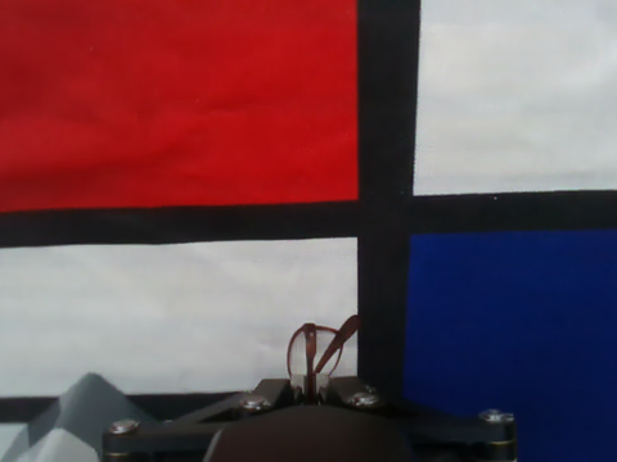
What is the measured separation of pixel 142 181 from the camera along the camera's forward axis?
11.07 inches

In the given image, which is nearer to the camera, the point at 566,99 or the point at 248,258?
the point at 566,99

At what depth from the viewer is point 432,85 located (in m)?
0.258

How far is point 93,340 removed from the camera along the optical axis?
322 millimetres

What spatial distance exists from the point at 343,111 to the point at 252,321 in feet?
0.409

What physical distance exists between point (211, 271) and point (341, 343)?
81mm

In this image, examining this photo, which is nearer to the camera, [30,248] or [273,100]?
[273,100]

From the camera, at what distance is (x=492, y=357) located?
12.71 inches

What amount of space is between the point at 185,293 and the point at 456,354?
6.00 inches

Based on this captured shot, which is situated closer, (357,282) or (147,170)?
(147,170)

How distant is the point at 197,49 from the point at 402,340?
0.184 m

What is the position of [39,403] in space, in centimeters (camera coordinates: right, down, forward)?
(-15.6, 10.0, 34.2)

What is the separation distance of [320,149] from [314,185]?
0.72 inches

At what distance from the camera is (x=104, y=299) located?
310mm

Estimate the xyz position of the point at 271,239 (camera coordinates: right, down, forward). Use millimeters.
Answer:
(-19, 4, 293)

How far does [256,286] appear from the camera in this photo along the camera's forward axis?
30.6cm

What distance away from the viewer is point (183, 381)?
1.096ft

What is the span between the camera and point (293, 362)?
327mm

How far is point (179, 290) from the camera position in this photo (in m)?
0.307

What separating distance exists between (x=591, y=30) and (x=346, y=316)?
179 mm

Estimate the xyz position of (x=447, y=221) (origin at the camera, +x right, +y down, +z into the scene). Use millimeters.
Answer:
(69, -5, 288)
